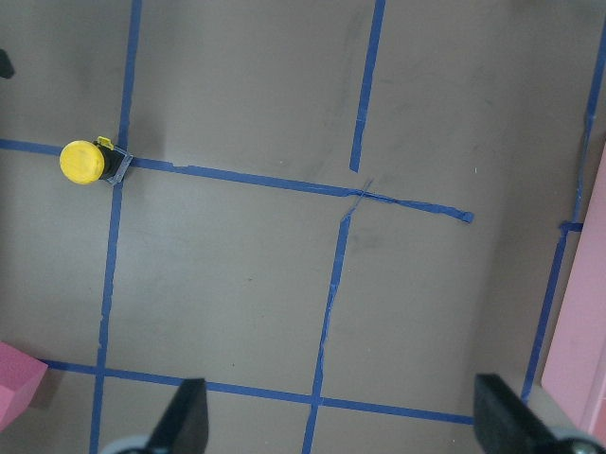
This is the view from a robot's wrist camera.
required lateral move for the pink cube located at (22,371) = left
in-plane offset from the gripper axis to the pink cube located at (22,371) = left: 31.2 cm; down: 12.4 cm
